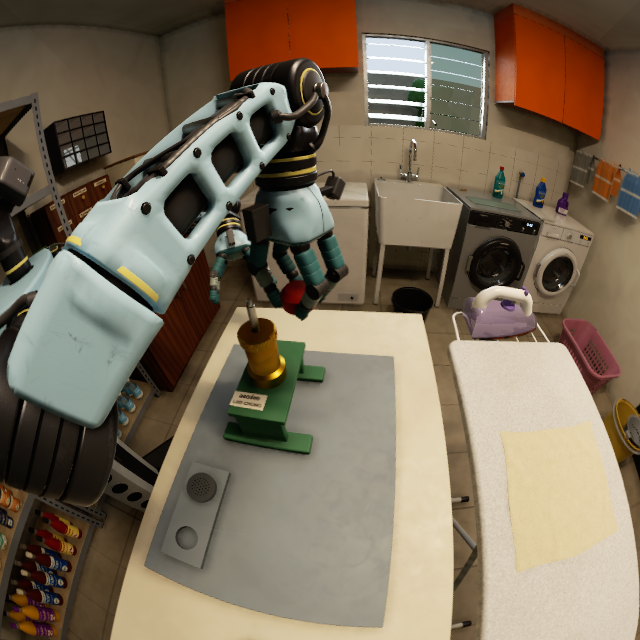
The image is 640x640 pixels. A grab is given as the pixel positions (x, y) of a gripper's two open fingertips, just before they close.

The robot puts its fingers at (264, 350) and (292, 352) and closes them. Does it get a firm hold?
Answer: No

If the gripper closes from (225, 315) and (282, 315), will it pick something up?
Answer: Yes

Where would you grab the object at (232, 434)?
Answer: [[242, 321], [264, 315]]

